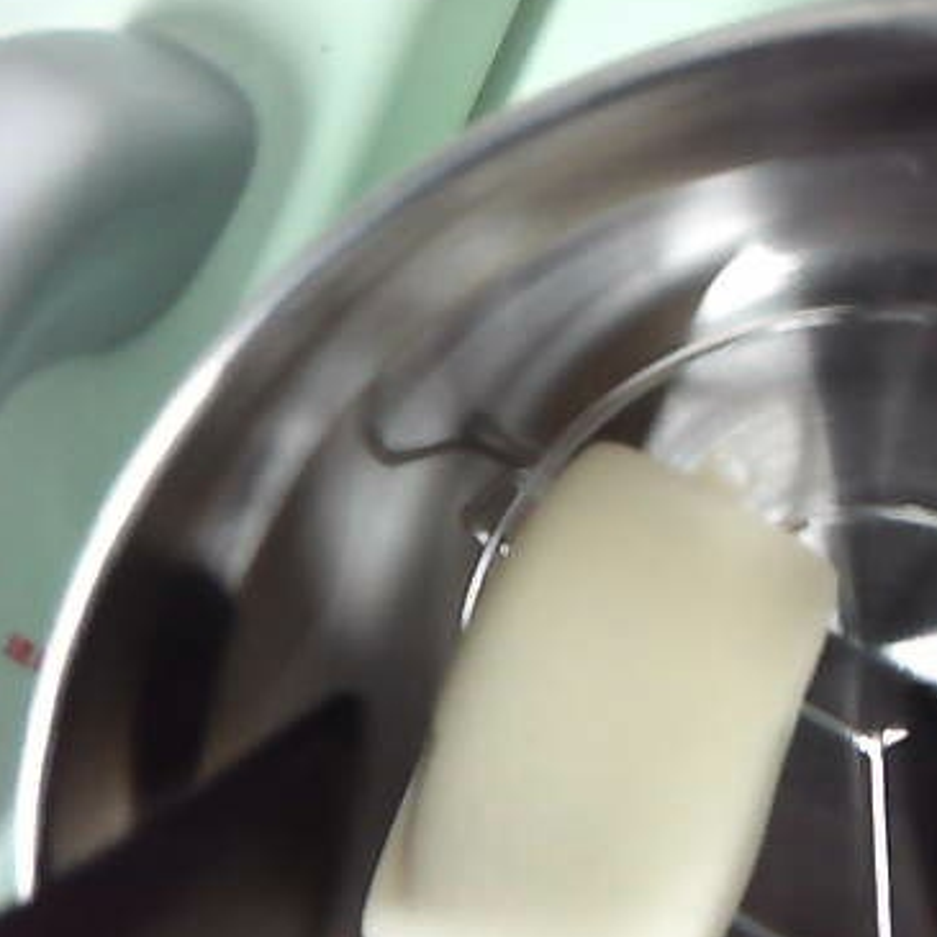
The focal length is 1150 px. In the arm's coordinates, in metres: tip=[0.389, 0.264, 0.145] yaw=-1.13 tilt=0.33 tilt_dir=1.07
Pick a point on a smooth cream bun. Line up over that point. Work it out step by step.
Smooth cream bun: pixel (635, 612)
Where the gripper would land: (638, 728)
Offset right in the picture ≈ 0.002 m
Offset up in the picture ≈ 0.017 m
Picture right, in the arm's axes = (cos(yaw), sin(yaw)) = (cos(-1.13), sin(-1.13)) = (0.427, -0.904)
Picture up, in the arm's axes = (-sin(yaw), cos(yaw)) = (0.904, 0.427)
Move = offset right × picture right + offset up × picture up = 0.002 × (0.427, -0.904) + 0.017 × (0.904, 0.427) = (0.016, 0.005) m
Goal = tip + move = (0.389, 0.264) + (0.016, 0.005) = (0.405, 0.269) m
Distance to move = √(0.016² + 0.005²) = 0.017 m
Lined up before the move (within 0.02 m)? 0.017 < 0.02, so yes
